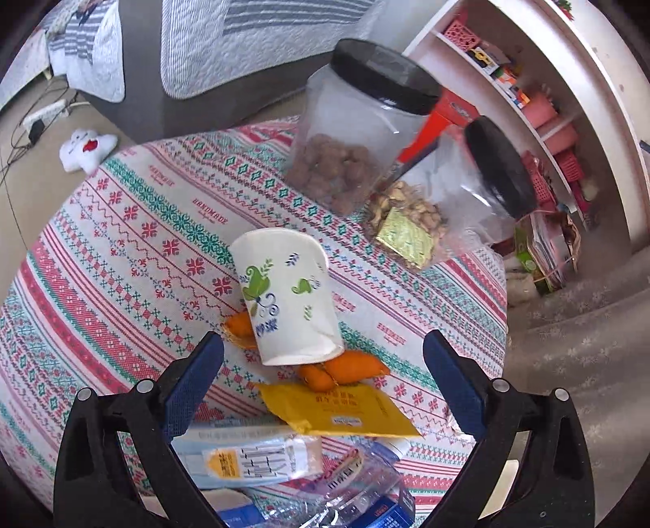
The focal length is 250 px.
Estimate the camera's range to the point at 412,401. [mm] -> 229 mm
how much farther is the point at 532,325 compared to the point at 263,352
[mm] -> 472 mm
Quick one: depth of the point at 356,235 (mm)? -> 263 mm
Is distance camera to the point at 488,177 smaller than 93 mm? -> no
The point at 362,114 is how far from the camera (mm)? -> 153 mm
